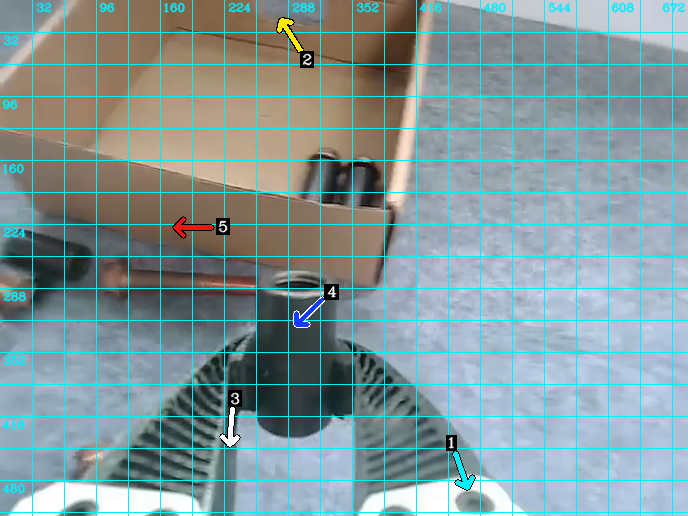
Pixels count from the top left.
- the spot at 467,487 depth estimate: 8 cm
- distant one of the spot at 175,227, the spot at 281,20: The spot at 281,20
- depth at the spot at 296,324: 11 cm
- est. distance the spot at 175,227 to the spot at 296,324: 14 cm
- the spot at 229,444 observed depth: 9 cm
